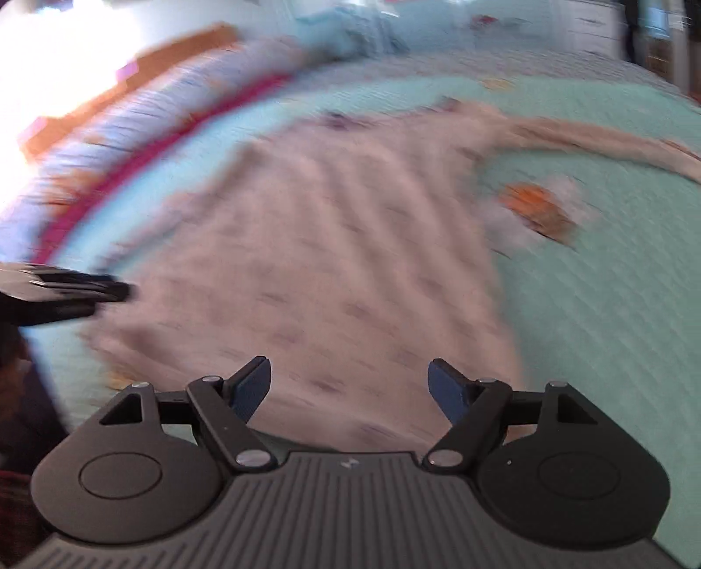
I want to know how far the surface at 274,30 is from the camera. (Unit: metres) Tell me briefly.
Answer:
The depth is 1.806 m.
Depth estimate for the surface at 442,386, please. (Unit: metres) Tell me briefly.
Answer:
I'd estimate 0.111 m.
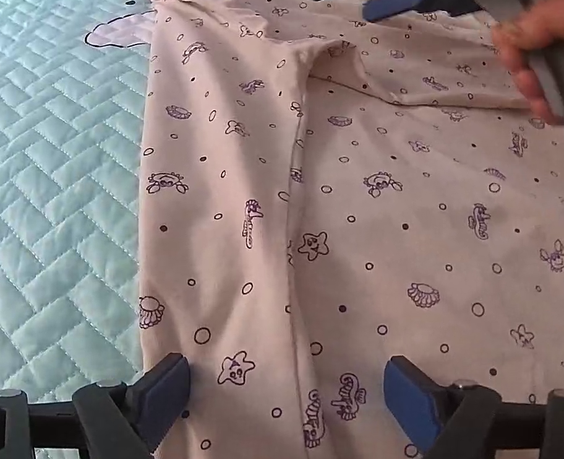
I want to know how far the surface at 168,184 is from the camera. (Unit: metres) Tell me briefly.
Answer:
The depth is 0.196 m.
Depth estimate for the surface at 101,444, please. (Unit: metres) Tell me briefly.
Answer:
I'd estimate 0.071 m.
